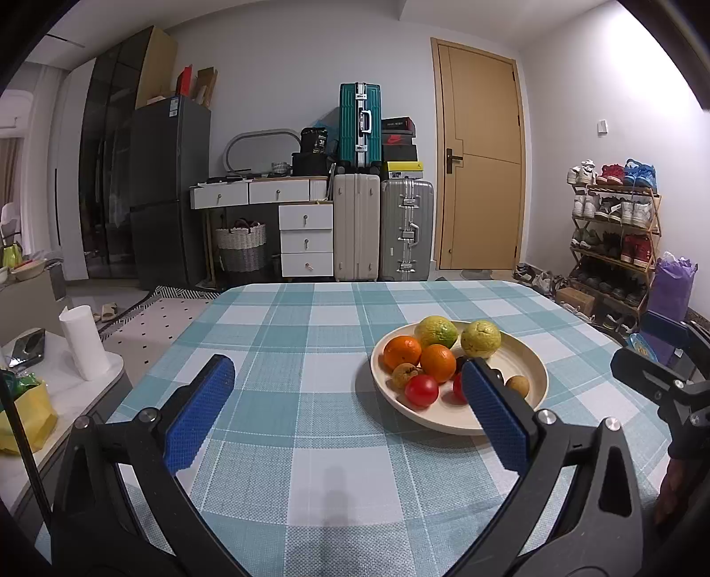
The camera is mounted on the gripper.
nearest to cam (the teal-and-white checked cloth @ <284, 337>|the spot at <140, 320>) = teal-and-white checked cloth @ <284, 337>
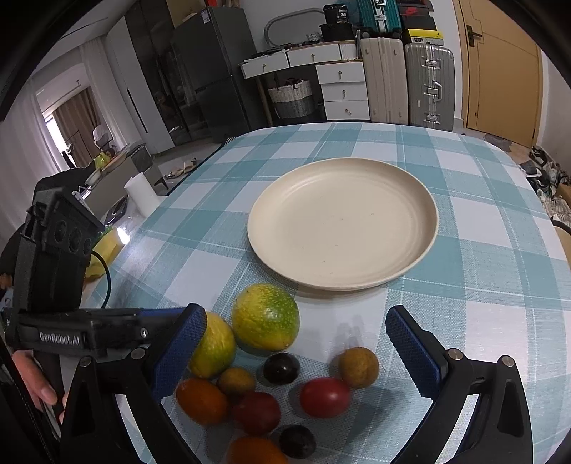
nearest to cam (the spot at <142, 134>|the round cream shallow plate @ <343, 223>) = round cream shallow plate @ <343, 223>
